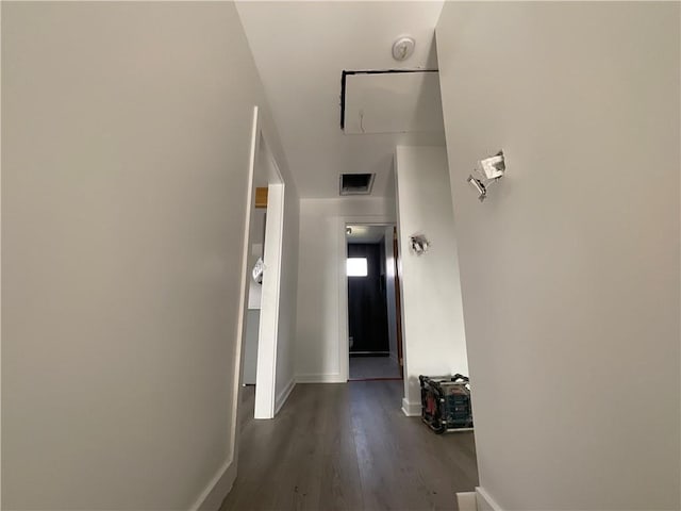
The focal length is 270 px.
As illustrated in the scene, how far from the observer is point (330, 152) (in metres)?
2.62

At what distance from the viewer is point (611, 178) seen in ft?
1.69

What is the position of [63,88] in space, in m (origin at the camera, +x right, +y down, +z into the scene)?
(-0.51, -0.31, 0.49)

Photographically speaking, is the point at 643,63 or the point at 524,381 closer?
the point at 643,63

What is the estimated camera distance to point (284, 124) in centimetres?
220

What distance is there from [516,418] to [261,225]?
11.6 ft

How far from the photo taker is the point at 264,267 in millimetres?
2363

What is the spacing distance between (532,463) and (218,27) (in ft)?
6.33

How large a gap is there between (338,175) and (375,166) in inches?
16.6

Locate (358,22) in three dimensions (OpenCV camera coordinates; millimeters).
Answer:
(92, -1221, 1405)

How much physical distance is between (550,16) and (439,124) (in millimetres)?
1692

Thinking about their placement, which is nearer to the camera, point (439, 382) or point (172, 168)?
point (172, 168)

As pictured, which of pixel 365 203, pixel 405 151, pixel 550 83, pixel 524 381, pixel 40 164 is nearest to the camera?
pixel 40 164

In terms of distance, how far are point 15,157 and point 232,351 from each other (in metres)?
1.08

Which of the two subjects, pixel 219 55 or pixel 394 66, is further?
pixel 394 66

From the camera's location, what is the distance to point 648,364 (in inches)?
18.2

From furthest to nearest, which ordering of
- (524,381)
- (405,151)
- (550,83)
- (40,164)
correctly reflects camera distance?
(405,151)
(524,381)
(550,83)
(40,164)

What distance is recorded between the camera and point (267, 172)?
7.67ft

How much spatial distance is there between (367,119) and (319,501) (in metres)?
2.38

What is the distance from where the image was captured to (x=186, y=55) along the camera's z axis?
0.90 meters

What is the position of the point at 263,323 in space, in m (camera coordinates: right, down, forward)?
(-0.64, 0.56, 2.22)

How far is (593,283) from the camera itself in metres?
0.56

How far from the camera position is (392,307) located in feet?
18.5
